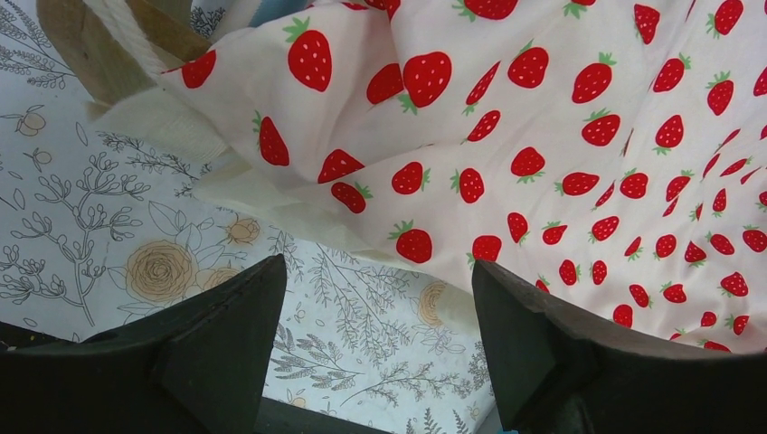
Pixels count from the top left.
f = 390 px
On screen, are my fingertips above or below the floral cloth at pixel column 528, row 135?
Below
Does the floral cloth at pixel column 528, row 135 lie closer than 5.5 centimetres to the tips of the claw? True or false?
False
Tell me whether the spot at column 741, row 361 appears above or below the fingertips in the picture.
Below
